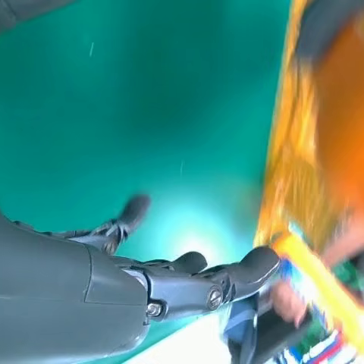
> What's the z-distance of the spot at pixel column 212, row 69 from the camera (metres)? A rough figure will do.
0.33 m
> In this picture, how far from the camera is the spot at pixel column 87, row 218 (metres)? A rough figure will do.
0.36 m
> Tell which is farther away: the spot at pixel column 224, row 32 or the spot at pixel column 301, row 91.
The spot at pixel column 301, row 91
